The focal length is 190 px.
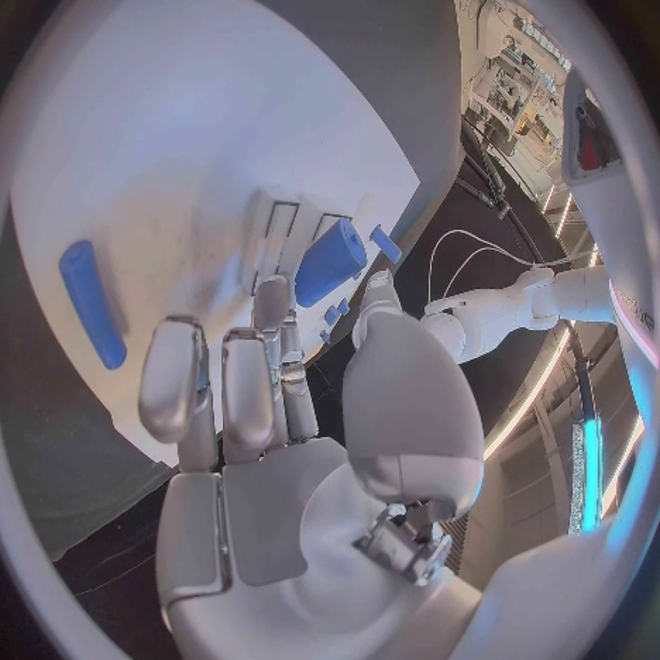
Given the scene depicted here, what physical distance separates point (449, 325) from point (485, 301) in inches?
3.96

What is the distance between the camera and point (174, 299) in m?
0.081

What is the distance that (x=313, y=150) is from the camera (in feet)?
0.303

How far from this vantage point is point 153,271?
0.062 meters

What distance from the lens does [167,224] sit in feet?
0.187

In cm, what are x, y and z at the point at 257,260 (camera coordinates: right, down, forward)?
(-4.4, -3.4, 10.7)

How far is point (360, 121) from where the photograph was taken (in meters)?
0.100

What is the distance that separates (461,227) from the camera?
55.7 centimetres

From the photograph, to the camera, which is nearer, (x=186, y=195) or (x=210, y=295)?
(x=186, y=195)

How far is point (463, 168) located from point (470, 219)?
16.2cm

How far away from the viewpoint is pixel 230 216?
8.2 centimetres

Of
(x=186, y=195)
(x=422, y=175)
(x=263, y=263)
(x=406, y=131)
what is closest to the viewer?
(x=186, y=195)

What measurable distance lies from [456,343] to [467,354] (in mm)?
45

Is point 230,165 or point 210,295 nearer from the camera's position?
point 230,165

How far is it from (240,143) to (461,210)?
29.58 inches

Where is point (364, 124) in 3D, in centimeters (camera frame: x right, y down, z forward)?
(2.6, -11.7, 10.4)

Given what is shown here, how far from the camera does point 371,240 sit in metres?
0.240

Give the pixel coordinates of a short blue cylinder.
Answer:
[330,264]
